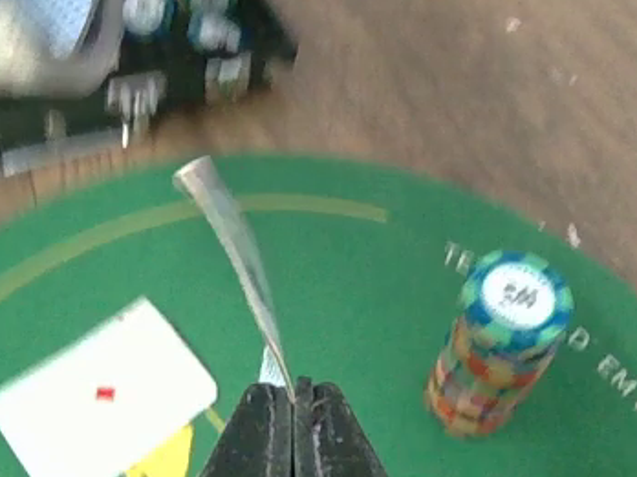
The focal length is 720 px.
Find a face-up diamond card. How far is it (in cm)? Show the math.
Pixel: (103, 402)
Opposite edges: (21, 460), (187, 349)
Apparent size = √((187 - 21)² + (460 - 349)²) = 200 px
True size ≈ 8.6 cm
Distance = focal length · true size / apparent size = 720 · 8.6 / 200 = 31.0 cm
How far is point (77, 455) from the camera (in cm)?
31.0
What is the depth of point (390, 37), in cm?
50.7
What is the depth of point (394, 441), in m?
0.33
